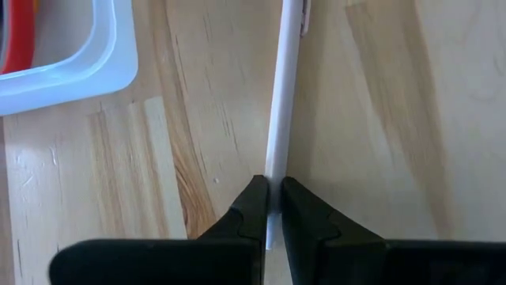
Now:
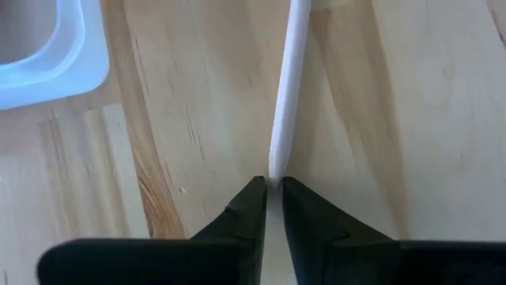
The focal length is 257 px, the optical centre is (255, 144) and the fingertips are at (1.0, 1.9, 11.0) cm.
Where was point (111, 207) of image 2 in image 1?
[150, 195]
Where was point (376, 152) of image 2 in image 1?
[416, 150]
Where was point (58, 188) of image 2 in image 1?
[103, 174]
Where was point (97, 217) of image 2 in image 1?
[137, 203]
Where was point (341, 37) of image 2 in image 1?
[380, 33]
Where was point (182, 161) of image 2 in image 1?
[216, 153]
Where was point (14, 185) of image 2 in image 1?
[66, 170]
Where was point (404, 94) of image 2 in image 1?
[448, 90]
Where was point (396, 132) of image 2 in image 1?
[439, 129]
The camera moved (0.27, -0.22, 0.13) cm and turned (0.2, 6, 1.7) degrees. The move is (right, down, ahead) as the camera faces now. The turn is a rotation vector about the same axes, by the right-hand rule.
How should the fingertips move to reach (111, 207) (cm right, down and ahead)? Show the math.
In image 1: (150, 195)
Lens distortion: small
Corrected for the turn = (150, 195) rotated by (-0.2, -6, -1.7) degrees = (119, 202)
Parallax in x = 119 - 111 = 8 px, too small to triangulate
Depth ~ 10.5 cm
Right of the camera = (x - centre x) * depth / focal length = (111 - 255) * 10.5 / 257 = -5.9 cm
Down from the camera = (y - centre y) * depth / focal length = (207 - 144) * 10.5 / 257 = 2.6 cm
From the fingertips = (right, down, depth) - fingertips = (-5.9, 2.6, 10.5) - (1.0, 1.9, 11.0) = (-6.9, 0.7, -0.5) cm
Between the fingers? no
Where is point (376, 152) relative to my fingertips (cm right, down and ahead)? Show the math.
In image 1: (416, 150)
Lens distortion: small
Corrected for the turn = (416, 150) rotated by (-0.2, -6, -1.7) degrees = (381, 146)
Parallax in y = 146 - 152 = -6 px, too small to triangulate
Depth ~ 10.4 cm
Right of the camera = (x - centre x) * depth / focal length = (376 - 255) * 10.4 / 257 = 4.9 cm
Down from the camera = (y - centre y) * depth / focal length = (152 - 144) * 10.4 / 257 = 0.3 cm
From the fingertips = (right, down, depth) - fingertips = (4.9, 0.3, 10.4) - (1.0, 1.9, 11.0) = (3.9, -1.6, -0.6) cm
Between the fingers? maybe
